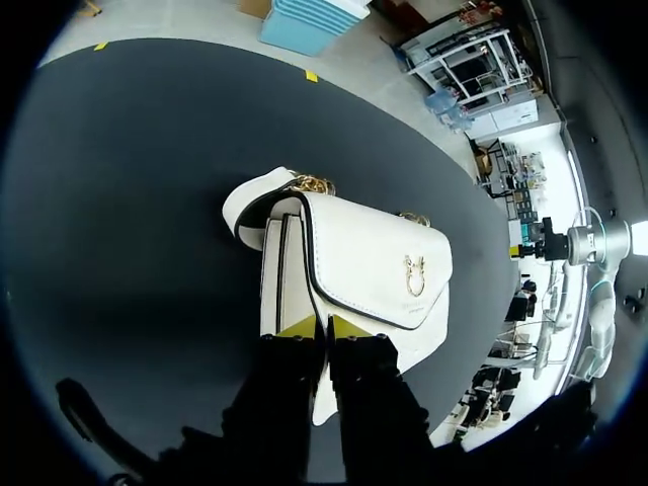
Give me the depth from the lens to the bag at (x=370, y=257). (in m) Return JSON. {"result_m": 0.132}
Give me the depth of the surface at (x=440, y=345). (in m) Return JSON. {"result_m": 0.312}
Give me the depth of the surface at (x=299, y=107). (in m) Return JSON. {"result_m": 0.186}
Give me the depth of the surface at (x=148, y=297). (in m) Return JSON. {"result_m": 0.103}
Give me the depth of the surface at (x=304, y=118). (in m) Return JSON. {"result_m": 0.189}
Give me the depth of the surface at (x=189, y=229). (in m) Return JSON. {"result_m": 0.126}
